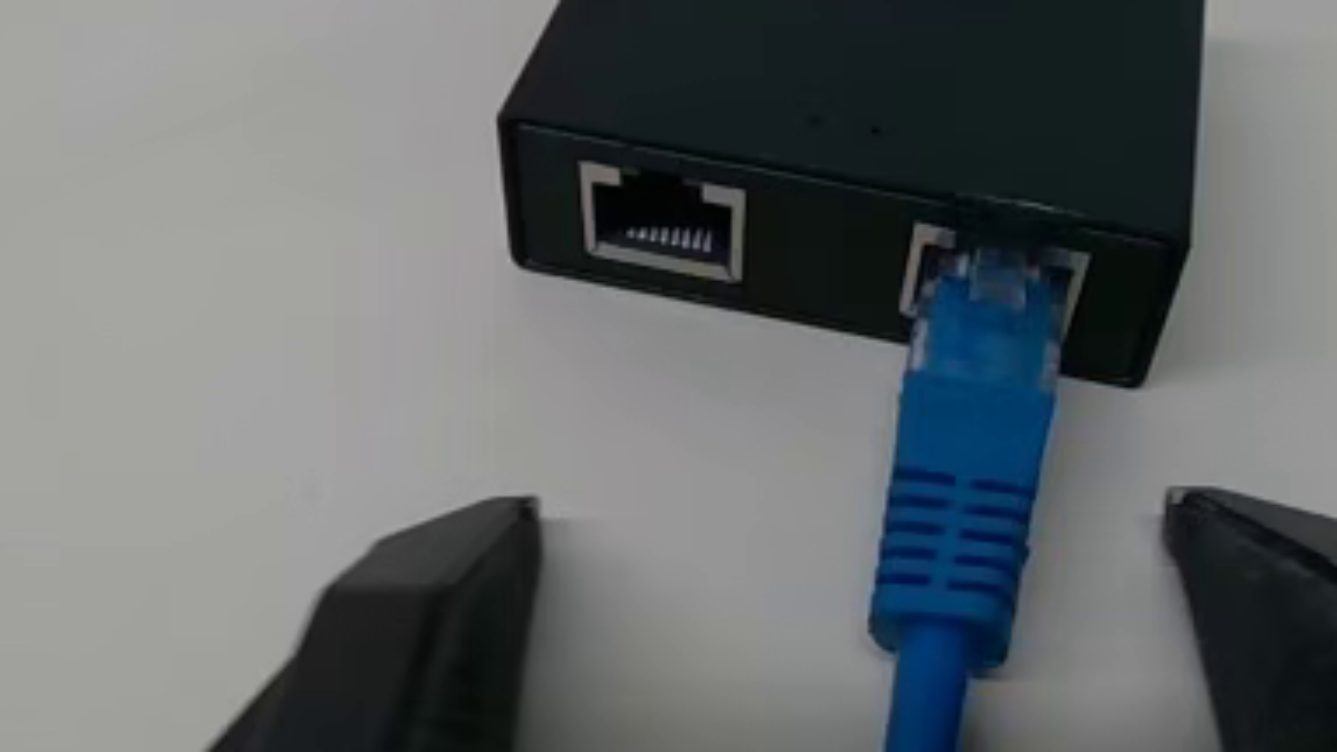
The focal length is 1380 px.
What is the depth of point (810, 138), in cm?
11.4
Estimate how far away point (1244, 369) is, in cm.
12.7
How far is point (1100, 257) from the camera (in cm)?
10.9
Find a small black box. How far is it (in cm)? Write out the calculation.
Pixel: (813, 68)
Opposite edges: (532, 54), (1193, 153)
Size in the image = sqrt((1193 - 532)^2 + (153 - 54)^2) = 668 px
Actual size: about 5.6 cm
Depth = focal length * actual size / size in the image = 1380 * 5.6 / 668 = 11.6 cm
